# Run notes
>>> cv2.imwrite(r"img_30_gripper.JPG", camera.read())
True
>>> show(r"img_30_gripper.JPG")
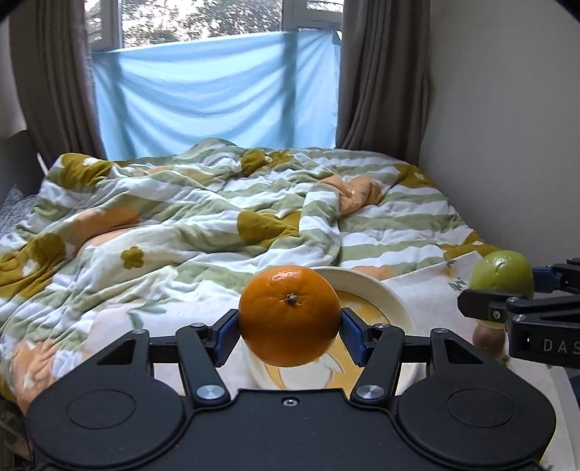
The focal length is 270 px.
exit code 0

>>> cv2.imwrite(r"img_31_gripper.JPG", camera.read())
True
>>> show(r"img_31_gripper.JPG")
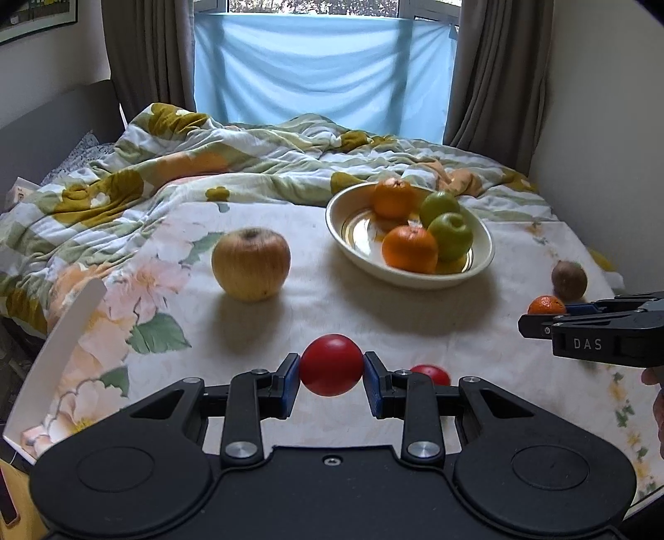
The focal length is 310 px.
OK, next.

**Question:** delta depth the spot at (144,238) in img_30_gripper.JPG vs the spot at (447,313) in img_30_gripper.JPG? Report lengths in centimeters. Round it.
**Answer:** 32 centimetres.

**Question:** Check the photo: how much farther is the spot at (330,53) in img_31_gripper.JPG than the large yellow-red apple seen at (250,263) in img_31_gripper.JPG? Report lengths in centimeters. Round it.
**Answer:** 92 centimetres.

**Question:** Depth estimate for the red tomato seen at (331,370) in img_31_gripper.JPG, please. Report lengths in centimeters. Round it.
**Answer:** 14 centimetres.

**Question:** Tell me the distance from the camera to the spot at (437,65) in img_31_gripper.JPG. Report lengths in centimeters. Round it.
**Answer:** 116 centimetres.

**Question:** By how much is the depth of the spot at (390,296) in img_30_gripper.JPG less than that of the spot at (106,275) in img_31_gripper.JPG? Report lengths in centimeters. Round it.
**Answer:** 26 centimetres.

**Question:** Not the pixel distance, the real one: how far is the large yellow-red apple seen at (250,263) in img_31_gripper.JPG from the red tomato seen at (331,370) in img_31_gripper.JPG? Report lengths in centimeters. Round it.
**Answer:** 14 centimetres.

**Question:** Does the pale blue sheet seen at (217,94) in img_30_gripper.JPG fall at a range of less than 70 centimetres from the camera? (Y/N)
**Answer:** N.

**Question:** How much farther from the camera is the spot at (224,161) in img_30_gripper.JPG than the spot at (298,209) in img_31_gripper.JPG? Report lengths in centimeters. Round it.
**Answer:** 61 centimetres.

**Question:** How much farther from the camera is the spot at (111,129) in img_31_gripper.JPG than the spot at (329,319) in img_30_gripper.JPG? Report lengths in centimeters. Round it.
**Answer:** 98 centimetres.

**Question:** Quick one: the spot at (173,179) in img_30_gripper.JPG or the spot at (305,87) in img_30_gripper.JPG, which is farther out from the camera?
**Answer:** The spot at (305,87) in img_30_gripper.JPG.

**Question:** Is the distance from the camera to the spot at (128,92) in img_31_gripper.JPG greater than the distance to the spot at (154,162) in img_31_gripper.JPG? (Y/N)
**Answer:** Y.

